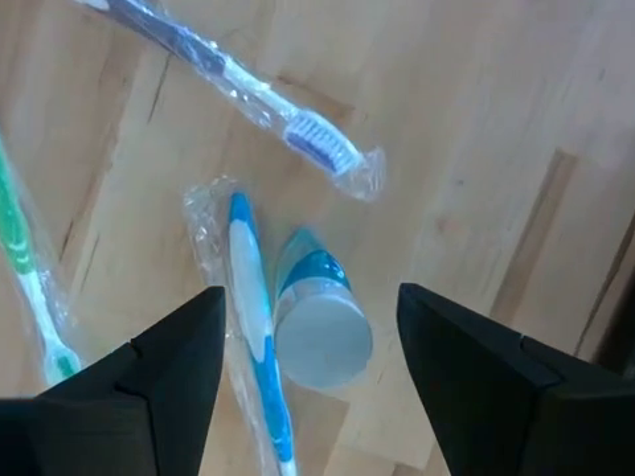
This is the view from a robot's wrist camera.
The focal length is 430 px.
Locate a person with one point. no person in view
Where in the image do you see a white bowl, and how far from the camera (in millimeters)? not in the image
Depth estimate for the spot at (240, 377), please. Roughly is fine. around 187 mm
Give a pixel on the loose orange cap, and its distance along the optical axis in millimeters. no loose orange cap in this image
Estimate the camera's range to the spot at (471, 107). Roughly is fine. around 184 mm
